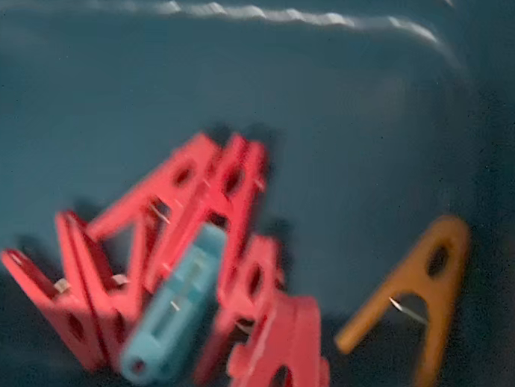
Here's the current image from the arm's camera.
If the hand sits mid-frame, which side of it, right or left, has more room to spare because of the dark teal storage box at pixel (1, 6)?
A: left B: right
B

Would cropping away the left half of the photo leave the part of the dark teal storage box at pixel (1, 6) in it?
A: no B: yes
A

